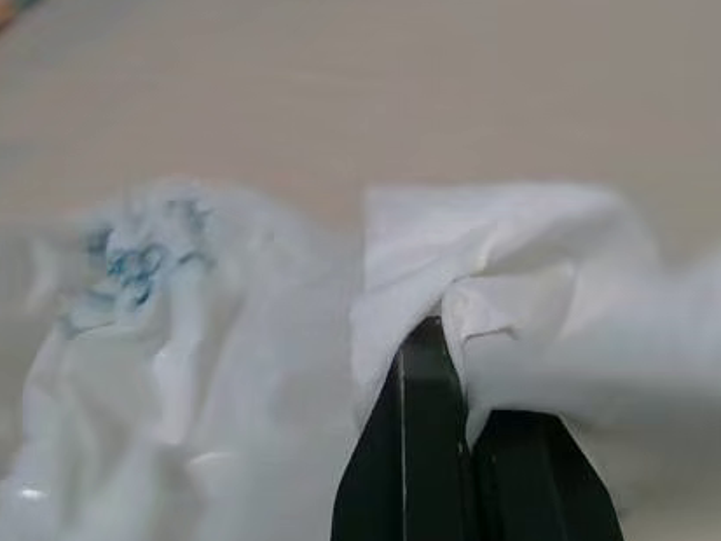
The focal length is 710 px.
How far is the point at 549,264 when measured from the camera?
0.104 metres

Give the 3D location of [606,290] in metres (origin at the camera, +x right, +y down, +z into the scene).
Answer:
(0.034, 0.003, 0.096)

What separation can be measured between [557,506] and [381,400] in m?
0.023

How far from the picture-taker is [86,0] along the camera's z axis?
0.810 m

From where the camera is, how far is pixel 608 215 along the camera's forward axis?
0.362 feet

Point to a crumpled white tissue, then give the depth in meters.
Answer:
(482, 241), 0.112 meters

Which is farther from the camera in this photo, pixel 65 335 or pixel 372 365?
pixel 65 335

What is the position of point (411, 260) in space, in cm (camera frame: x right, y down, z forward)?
(0.9, -0.2, 12.3)

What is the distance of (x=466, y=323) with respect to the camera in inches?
3.67

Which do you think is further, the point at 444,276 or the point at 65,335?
the point at 65,335

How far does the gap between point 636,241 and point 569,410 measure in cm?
3.1

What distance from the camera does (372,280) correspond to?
0.419 feet

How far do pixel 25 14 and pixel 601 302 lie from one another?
899 millimetres

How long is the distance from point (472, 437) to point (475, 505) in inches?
0.52

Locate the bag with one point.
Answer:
[124,412]

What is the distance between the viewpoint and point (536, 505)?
0.224 feet

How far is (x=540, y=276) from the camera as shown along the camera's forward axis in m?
0.100

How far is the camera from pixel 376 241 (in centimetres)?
13.1
